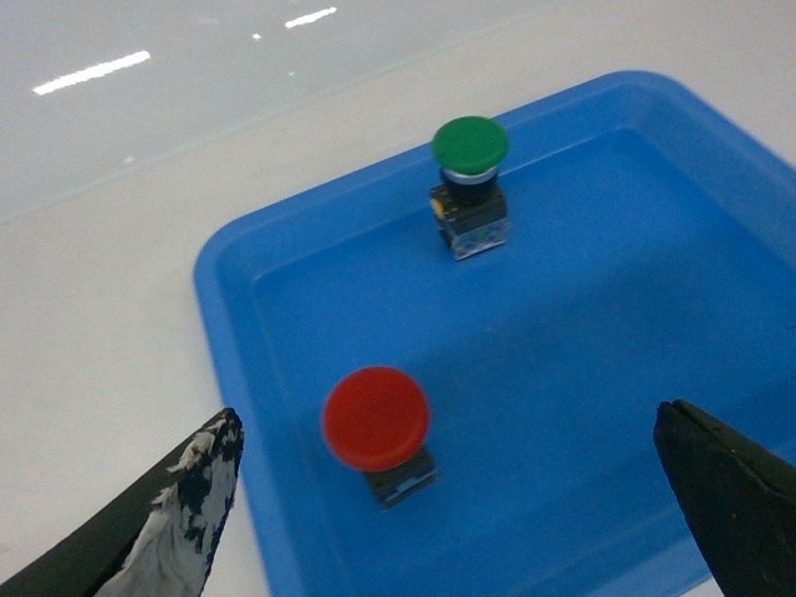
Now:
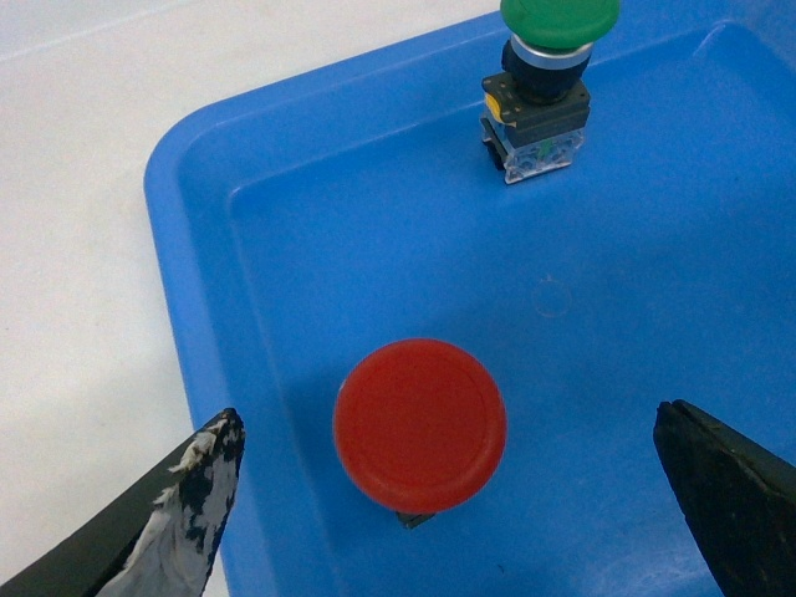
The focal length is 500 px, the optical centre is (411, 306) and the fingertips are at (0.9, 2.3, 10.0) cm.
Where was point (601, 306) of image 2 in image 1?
[529, 346]
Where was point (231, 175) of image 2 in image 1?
[255, 266]
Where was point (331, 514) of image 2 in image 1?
[332, 510]
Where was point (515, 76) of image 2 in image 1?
[450, 188]
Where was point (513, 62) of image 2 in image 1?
[446, 180]
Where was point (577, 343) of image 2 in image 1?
[512, 375]
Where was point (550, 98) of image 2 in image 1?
[476, 200]
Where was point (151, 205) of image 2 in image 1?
[198, 291]
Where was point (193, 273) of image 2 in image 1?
[230, 337]
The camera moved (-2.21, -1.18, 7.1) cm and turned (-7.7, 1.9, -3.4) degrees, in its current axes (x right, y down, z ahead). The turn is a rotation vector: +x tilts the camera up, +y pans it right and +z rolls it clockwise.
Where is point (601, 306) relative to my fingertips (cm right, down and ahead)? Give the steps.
Same point in image 1: (529, 346)
Lens distortion: small
Corrected for the turn = (529, 346) rotated by (7.7, -1.9, 3.4) degrees = (511, 285)
Disparity in x = 511 - 601 = -90 px
Pixels from centre = 511 - 411 = 100 px
Depth = (focal length * move right - pixels from centre * move ahead) / disparity = (500 * (-2.21) - 100 * 7.1) / (-90) = (-1105 - 710) / (-90) = -1815 / (-90) = 20.2 cm
Right of the camera = (x - centre x) * depth / focal length = (601 - 411) * 20.2 / 500 = 7.7 cm
Down from the camera = (y - centre y) * depth / focal length = (306 - 306) * 20.2 / 500 = 0.0 cm
From the fingertips = (right, down, depth) - fingertips = (7.7, 0.0, 20.2) - (0.9, 2.3, 10.0) = (6.8, -2.3, 10.2) cm
Would closing now pinch that exact spot? no
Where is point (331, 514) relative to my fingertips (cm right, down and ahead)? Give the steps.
Same point in image 1: (332, 510)
Lens distortion: small
Corrected for the turn = (332, 510) rotated by (7.7, -1.9, 3.4) degrees = (309, 431)
Disparity in y = 431 - 514 = -83 px
Pixels from centre = 431 - 306 = 125 px
Depth = (focal length * move down - pixels from centre * move ahead) / disparity = (500 * (-1.18) - 125 * 7.1) / (-83) = (-590 - 887.5) / (-83) = -1477.5 / (-83) = 17.8 cm
Right of the camera = (x - centre x) * depth / focal length = (331 - 411) * 17.8 / 500 = -2.8 cm
Down from the camera = (y - centre y) * depth / focal length = (514 - 306) * 17.8 / 500 = 7.4 cm
From the fingertips = (right, down, depth) - fingertips = (-2.8, 7.4, 17.8) - (0.9, 2.3, 10.0) = (-3.7, 5.1, 7.8) cm
Would closing now pinch that exact spot? no
